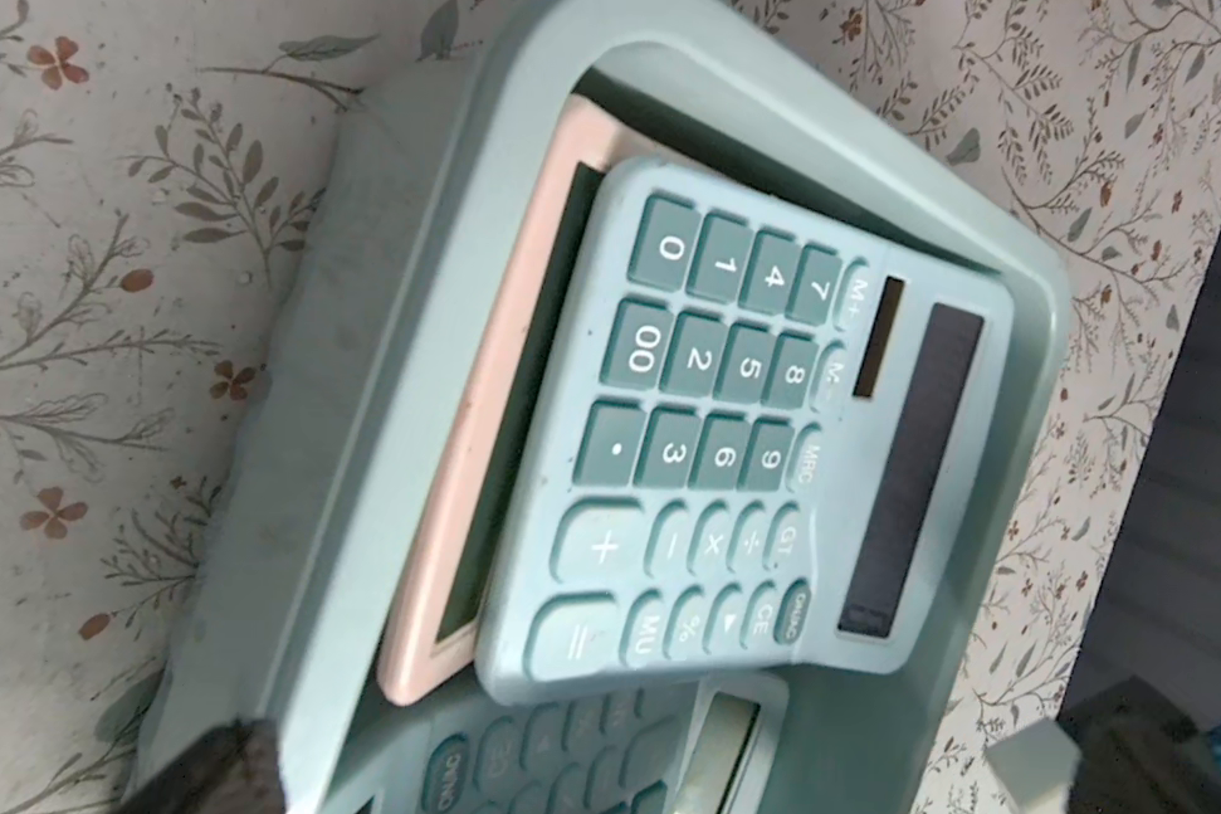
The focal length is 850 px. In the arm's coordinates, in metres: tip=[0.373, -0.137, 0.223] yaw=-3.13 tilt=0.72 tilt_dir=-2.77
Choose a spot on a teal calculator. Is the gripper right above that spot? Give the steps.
Teal calculator: at (713, 435)
Where the gripper would land: (225, 336)
Gap right in the picture ≈ 0.078 m
Gap up in the picture ≈ -0.009 m
Picture right, in the arm's axes = (cos(yaw), sin(yaw)) = (cos(-3.13), sin(-3.13)) = (-1.000, -0.012)
Picture up, in the arm's axes = (-sin(yaw), cos(yaw)) = (0.012, -1.000)
Move = gap right · picture right + gap up · picture up = 0.078 · (-1.000, -0.012) + (-0.009) · (0.012, -1.000) = (-0.078, 0.008) m
New position = tip + move = (0.373, -0.137) + (-0.078, 0.008) = (0.295, -0.129) m
Distance to move = √((-0.078)² + 0.008²) = 0.078 m
Lined up (within 0.02 m)? 0.078 ≥ 0.02, so no
